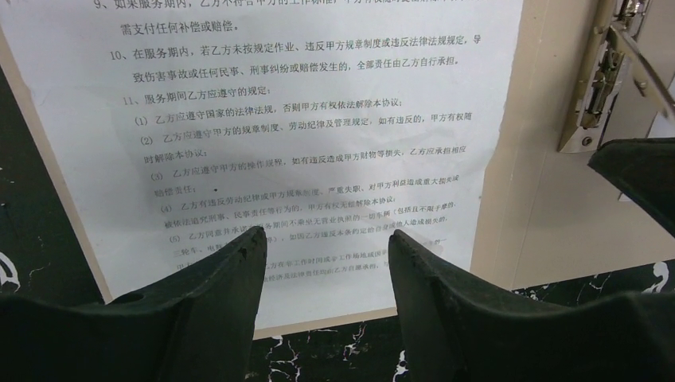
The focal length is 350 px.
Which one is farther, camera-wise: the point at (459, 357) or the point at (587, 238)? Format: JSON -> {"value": "point at (587, 238)"}
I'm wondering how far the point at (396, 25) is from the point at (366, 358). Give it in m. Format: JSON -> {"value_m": 0.216}
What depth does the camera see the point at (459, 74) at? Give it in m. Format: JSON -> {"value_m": 0.164}
